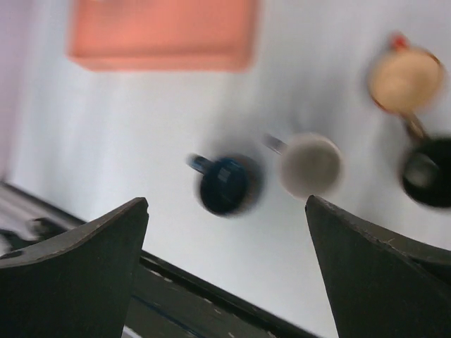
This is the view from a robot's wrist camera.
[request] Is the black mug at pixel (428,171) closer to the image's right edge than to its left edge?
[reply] yes
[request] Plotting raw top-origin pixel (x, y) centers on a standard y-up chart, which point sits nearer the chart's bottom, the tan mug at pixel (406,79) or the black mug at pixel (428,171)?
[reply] the tan mug
